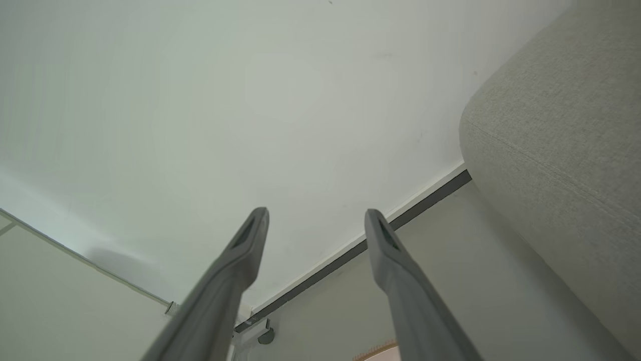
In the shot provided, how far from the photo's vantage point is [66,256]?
744 mm

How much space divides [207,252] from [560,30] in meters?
1.038

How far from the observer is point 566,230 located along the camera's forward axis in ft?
0.734

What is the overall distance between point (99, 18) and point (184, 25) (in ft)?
0.642

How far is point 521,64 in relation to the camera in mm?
316

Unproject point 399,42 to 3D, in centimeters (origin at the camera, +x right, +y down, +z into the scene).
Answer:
(18.0, -35.3, 54.1)

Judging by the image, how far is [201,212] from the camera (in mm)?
807

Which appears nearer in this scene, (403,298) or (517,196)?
(403,298)

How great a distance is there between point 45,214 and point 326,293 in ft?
3.415

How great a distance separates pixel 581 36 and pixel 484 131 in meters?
0.137

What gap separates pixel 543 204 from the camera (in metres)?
0.248

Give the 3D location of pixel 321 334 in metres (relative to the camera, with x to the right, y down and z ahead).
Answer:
(0.006, 0.439, 0.791)

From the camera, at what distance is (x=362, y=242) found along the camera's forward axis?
2.813ft

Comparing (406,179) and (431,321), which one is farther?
(406,179)

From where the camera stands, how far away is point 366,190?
0.755m

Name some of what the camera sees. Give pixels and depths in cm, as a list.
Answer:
- seat (560, 140): 22.9 cm

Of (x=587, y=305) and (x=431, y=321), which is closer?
(x=431, y=321)

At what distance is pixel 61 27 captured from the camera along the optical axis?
1.714ft
